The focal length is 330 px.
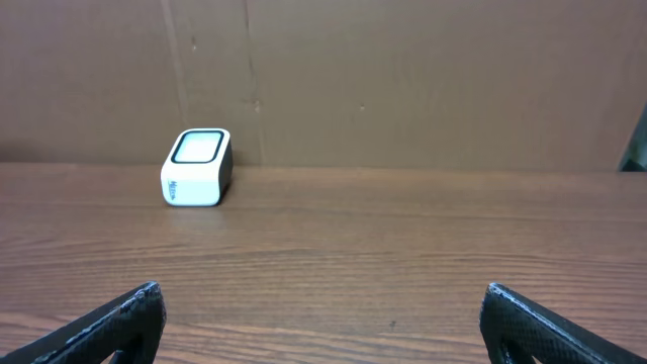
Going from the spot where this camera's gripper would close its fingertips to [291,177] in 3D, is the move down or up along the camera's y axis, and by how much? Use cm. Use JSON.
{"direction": "up", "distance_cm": 4.1}

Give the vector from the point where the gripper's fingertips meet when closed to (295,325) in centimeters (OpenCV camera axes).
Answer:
(-2.3, 10.0, 21.1)

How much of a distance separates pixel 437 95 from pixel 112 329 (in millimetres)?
587

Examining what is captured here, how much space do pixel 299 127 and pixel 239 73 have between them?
145 mm

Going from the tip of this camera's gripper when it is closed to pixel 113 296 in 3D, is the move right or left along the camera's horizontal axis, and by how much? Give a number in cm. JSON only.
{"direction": "left", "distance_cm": 21.7}

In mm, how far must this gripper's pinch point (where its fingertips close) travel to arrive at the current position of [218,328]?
251

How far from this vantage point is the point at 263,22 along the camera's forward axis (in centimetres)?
54.4

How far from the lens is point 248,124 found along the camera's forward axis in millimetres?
627

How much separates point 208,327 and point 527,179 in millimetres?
562

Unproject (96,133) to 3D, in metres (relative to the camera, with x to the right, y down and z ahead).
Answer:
(-0.460, -0.096, 0.669)

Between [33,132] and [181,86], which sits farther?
[33,132]

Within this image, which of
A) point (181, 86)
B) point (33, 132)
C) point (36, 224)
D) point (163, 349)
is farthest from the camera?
point (33, 132)

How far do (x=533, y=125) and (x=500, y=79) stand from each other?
10.8 centimetres

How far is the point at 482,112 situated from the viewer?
578mm

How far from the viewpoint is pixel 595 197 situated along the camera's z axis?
51.5 centimetres

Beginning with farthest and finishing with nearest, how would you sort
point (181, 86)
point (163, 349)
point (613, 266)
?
1. point (181, 86)
2. point (613, 266)
3. point (163, 349)

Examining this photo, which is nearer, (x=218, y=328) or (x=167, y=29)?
(x=218, y=328)

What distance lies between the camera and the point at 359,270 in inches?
14.66

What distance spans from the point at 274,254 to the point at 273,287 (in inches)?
2.27

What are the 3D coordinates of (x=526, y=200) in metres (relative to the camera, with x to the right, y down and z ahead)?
(0.321, 0.031, 0.508)

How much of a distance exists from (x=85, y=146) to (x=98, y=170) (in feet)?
0.28

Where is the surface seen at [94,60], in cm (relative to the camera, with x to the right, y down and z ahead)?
(-41.7, -22.2, 60.0)

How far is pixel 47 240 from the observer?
0.43 meters

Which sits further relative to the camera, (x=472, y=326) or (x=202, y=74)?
(x=202, y=74)

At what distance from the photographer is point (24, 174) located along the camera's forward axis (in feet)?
2.09

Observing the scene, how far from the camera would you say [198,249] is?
413 millimetres

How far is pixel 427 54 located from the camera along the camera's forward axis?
54.3 cm
